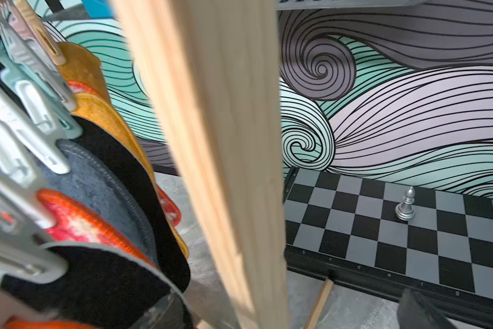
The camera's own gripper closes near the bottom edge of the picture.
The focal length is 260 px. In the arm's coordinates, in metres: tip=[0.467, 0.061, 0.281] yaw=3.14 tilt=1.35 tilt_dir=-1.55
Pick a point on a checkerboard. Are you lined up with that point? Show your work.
Checkerboard: pixel (449, 251)
Spot straight below the gripper: below the image
Error right in the image ≈ 0.203 m
Error up in the image ≈ 0.180 m
Image right, in the arm's axes = (cos(yaw), sin(yaw)) = (cos(3.14), sin(3.14)) = (-1.000, 0.002)
Image up, in the arm's axes = (-sin(yaw), cos(yaw)) = (-0.002, -1.000)
Move = error right × image right + error up × image up = 0.203 × (-1.000, 0.002) + 0.180 × (-0.002, -1.000) = (-0.203, -0.180) m
New position = tip + move = (0.467, 0.061) + (-0.203, -0.180) = (0.264, -0.119) m
Length of the move = √((-0.203)² + (-0.180)²) = 0.271 m
Lined up (within 0.02 m)? 0.271 ≥ 0.02, so no
